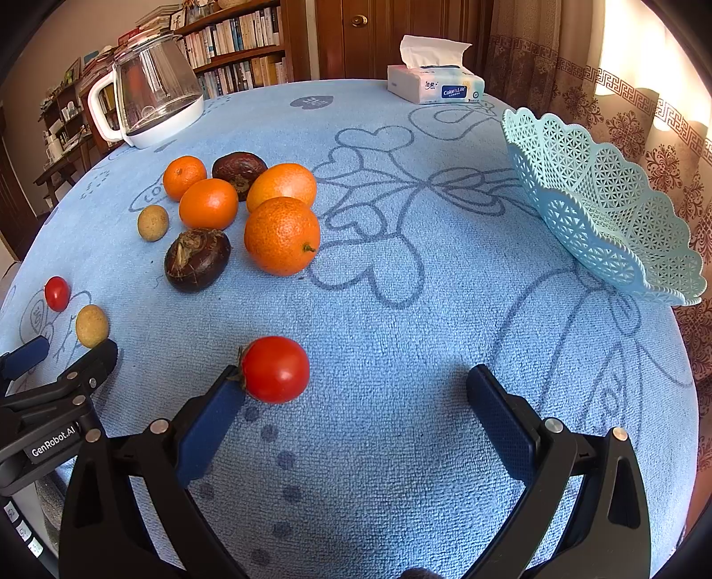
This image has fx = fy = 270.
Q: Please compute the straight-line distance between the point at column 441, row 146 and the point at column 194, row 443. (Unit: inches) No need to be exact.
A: about 11 inches
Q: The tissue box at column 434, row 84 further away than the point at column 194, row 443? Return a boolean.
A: true
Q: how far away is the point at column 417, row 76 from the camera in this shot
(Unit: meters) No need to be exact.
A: about 0.28 meters
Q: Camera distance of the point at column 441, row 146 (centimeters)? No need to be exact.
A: about 22 centimeters
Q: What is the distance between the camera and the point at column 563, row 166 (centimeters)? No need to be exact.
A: about 19 centimeters
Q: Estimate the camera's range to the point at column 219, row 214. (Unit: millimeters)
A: about 153 millimeters
